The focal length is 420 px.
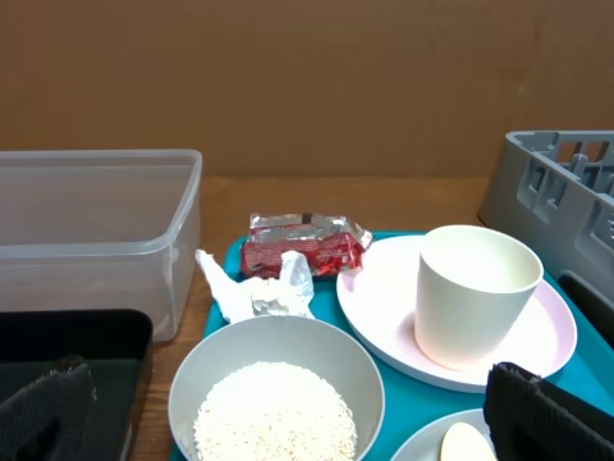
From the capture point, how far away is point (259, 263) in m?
0.362

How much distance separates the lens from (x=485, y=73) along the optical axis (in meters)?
0.568

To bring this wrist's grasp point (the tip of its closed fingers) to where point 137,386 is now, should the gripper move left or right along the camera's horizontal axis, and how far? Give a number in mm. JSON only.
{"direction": "left", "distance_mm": 99}

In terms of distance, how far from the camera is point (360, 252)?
14.75 inches

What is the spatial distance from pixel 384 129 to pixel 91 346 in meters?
0.464

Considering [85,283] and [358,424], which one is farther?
[85,283]

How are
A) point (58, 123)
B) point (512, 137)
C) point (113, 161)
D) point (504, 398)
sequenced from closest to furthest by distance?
point (504, 398), point (113, 161), point (512, 137), point (58, 123)

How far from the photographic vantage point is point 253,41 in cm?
53.3

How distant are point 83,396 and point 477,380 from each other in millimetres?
271

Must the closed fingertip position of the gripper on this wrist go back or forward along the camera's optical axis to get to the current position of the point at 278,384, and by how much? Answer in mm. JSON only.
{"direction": "forward", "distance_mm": 180}

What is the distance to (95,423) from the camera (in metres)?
0.258

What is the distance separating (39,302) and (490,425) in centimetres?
29.8

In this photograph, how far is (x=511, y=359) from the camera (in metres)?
0.312

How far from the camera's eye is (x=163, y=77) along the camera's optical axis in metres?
0.550

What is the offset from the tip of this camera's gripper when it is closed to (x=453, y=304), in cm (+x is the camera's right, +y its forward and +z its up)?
(9.6, 16.9, -1.2)

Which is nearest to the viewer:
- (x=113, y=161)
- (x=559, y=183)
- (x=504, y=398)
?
(x=504, y=398)

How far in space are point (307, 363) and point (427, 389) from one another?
0.086m

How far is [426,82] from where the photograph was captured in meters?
0.570

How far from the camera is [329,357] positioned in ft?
0.913

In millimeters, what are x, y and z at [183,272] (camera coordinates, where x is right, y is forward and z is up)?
(-101, 335, -34)

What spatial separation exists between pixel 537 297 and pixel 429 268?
0.160m

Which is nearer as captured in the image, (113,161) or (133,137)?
(113,161)

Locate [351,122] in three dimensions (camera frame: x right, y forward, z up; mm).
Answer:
(62, 592, 153)

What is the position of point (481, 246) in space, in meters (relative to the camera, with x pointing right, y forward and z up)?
(0.124, 0.301, -0.011)

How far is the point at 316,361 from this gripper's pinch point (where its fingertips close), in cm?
19.8

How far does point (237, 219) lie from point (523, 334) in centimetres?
32.3

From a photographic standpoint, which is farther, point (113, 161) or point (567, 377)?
point (113, 161)
